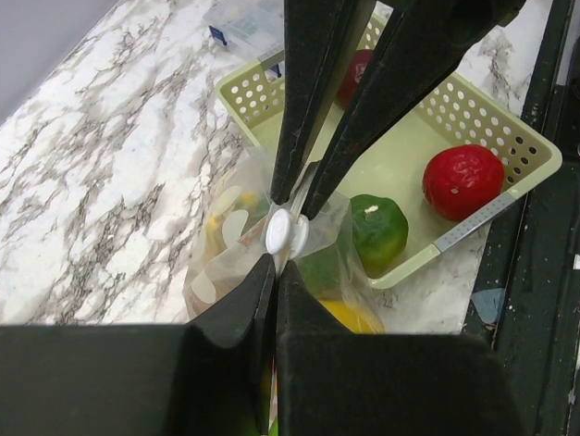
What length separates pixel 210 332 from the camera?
0.07 metres

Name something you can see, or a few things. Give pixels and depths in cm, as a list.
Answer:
- white zipper slider (285, 235): 12.0 cm

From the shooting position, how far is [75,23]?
0.64 metres

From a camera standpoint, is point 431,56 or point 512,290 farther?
point 512,290

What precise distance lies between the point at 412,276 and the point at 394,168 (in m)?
0.13

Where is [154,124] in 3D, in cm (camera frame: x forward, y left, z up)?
(51.6, 19.2, 13.3)

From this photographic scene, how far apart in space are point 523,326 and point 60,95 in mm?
701

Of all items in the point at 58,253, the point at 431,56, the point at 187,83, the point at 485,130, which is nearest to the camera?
the point at 431,56

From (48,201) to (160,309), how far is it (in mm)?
240

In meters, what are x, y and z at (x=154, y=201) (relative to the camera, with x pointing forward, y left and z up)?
(0.453, 0.170, 0.021)

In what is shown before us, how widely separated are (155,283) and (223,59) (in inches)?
14.02

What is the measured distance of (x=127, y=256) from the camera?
0.42 metres

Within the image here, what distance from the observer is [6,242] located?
0.46 m

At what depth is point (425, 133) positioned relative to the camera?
17.09 inches

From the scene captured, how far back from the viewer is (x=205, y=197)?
443 mm

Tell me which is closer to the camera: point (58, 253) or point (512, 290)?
point (512, 290)

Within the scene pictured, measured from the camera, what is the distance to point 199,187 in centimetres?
45.2

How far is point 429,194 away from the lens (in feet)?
1.15
